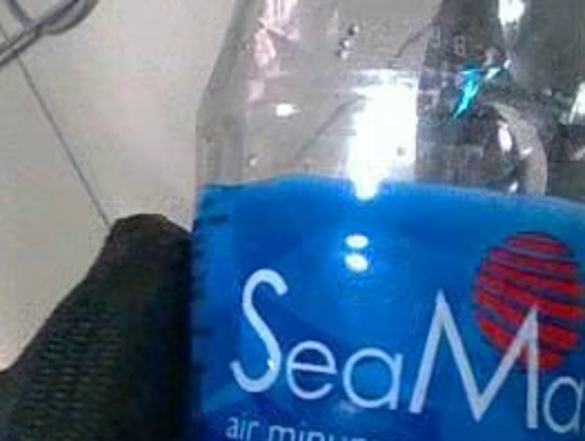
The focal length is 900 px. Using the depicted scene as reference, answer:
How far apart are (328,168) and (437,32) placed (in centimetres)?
1.7

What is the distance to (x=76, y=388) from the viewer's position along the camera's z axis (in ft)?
0.22

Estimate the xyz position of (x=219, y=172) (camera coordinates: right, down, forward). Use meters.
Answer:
(-0.007, -0.005, 0.085)

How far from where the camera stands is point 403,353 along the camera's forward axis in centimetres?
7.0

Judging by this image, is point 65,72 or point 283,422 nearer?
point 283,422

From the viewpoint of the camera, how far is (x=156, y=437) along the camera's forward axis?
0.247ft

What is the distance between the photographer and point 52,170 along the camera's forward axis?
84.4 cm

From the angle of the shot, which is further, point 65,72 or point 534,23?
point 65,72

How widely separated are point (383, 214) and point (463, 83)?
1.5 centimetres

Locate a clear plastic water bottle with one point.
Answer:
[419, 241]

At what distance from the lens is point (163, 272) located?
83mm

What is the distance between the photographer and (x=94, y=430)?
65 mm

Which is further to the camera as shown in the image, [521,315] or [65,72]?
[65,72]

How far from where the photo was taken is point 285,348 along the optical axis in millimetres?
73

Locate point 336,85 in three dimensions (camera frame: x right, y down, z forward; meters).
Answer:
(0.004, -0.012, 0.081)

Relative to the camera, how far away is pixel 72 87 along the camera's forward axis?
81.7 centimetres
